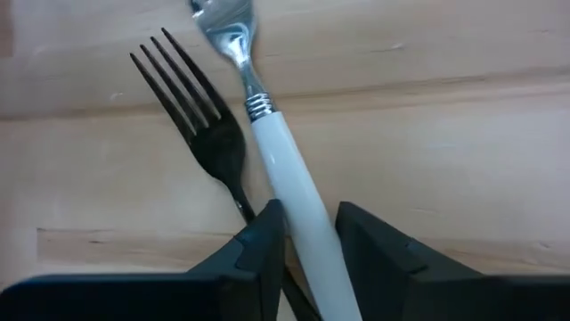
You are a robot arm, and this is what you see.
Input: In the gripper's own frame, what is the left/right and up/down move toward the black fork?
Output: left by 0.043 m, up by 0.032 m
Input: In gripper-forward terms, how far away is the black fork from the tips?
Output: approx. 0.016 m
